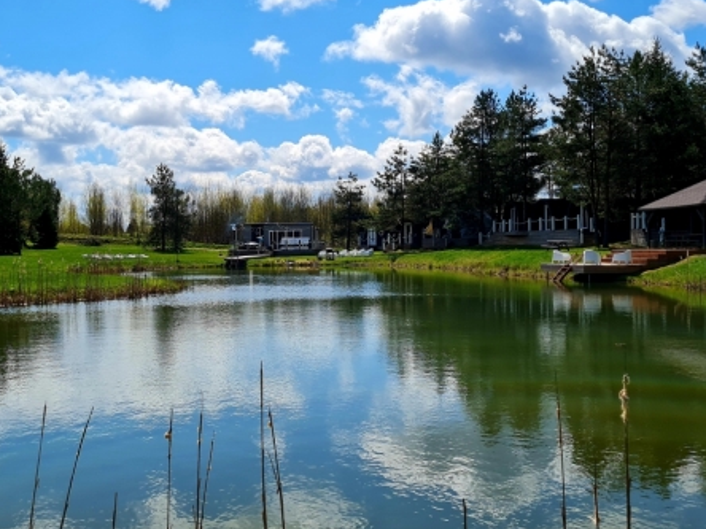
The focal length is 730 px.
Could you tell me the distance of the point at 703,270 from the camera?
1173 inches

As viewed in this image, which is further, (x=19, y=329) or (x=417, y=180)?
(x=417, y=180)

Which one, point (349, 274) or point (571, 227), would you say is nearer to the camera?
point (349, 274)

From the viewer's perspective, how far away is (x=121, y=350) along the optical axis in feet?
47.3

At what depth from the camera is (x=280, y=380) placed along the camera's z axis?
11673 millimetres

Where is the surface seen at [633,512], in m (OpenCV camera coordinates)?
(2.30, 2.04, 6.29)

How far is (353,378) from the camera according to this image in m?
11.9

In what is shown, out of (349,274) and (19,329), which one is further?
(349,274)

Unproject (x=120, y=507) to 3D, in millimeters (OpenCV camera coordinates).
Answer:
(-2001, 2085, 6206)

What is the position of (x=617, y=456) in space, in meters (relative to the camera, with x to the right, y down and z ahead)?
(2.70, 1.97, 7.81)

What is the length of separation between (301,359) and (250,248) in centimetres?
5330

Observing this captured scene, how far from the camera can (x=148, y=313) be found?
21287mm

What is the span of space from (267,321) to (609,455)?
12.8 m

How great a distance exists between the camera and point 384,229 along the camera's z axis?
66.6m

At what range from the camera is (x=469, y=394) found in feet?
35.2

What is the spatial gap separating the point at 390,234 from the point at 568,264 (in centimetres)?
3447

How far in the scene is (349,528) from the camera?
590 centimetres

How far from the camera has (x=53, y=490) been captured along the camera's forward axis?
653cm

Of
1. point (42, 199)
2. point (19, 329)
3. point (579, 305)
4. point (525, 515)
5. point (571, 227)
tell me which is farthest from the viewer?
point (42, 199)

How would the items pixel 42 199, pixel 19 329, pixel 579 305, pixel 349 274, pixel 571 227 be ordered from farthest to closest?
pixel 42 199, pixel 571 227, pixel 349 274, pixel 579 305, pixel 19 329

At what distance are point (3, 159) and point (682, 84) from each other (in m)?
43.3

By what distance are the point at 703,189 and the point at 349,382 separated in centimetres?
2992

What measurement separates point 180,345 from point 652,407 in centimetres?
914
